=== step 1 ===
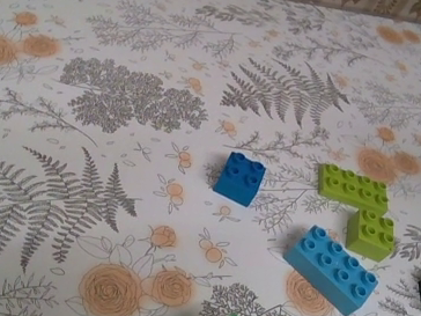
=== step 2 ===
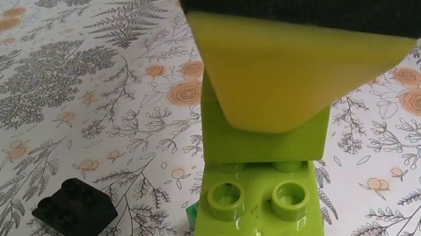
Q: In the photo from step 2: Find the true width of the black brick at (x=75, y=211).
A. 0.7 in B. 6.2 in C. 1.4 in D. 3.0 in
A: C. 1.4 in
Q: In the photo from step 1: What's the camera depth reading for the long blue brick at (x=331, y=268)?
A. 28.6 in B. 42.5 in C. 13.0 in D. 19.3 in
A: C. 13.0 in
